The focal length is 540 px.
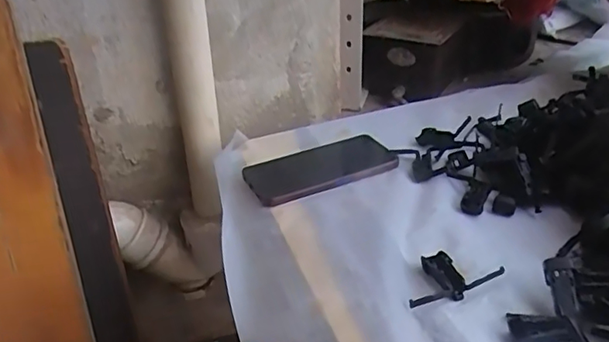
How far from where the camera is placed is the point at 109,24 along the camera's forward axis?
25.40 inches

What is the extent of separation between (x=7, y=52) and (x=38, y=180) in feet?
0.487

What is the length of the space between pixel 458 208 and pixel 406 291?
132mm

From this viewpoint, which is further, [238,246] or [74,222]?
[74,222]

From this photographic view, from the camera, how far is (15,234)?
63.8 cm

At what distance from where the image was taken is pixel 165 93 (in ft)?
2.375

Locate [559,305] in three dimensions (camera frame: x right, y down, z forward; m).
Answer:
(0.186, 0.098, 0.386)

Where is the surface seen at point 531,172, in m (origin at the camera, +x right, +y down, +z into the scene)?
(0.228, 0.002, 0.536)

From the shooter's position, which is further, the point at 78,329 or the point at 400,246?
the point at 78,329

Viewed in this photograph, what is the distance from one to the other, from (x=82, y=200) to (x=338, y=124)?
34.7cm

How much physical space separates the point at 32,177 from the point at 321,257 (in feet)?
1.229

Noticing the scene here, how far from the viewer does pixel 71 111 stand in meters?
0.645

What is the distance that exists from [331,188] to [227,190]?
109mm

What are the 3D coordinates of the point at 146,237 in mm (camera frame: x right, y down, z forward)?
(-219, 93, 757)

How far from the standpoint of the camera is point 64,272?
66.3 centimetres

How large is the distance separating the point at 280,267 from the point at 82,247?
0.369 meters

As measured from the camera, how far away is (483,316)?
406 mm

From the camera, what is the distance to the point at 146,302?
0.946 metres

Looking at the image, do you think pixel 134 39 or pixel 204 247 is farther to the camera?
pixel 204 247

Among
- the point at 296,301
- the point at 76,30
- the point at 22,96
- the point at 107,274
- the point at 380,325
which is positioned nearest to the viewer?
the point at 380,325

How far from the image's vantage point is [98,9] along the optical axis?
25.03 inches

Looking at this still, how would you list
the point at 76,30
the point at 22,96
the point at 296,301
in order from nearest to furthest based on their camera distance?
the point at 296,301
the point at 22,96
the point at 76,30

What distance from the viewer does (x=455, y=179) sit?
0.560 m
